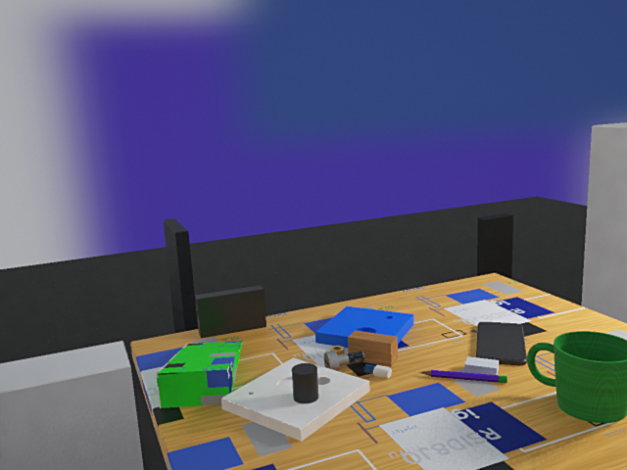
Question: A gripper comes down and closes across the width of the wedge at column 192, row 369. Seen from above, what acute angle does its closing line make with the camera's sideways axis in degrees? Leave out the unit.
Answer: 1

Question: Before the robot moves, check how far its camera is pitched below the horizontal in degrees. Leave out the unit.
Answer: 13

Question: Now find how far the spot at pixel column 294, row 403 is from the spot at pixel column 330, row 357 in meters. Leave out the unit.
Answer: 0.114

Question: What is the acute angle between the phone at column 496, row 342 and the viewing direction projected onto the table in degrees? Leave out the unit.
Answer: 16

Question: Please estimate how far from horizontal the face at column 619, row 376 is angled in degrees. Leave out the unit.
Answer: 86

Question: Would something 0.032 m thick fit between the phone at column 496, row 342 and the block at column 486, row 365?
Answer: no

